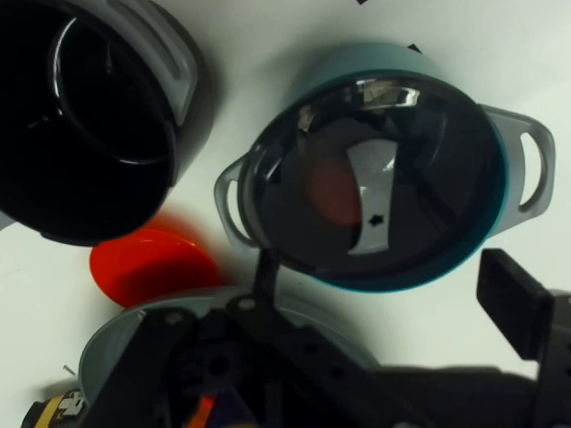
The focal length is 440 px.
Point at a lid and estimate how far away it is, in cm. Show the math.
Location: (373, 183)
Endpoints: (243, 179), (504, 174)
Size in the image = √((504 - 243)² + (179 - 174)²) = 261 px
Physical size ≈ 11.4 cm
Depth = focal length · physical size / size in the image = 440 · 11.4 / 261 = 19.2 cm
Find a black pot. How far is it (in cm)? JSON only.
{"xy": [65, 91], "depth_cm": 26.4}
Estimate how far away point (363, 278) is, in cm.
22.1
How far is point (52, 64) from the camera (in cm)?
25.4
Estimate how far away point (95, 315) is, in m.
0.369
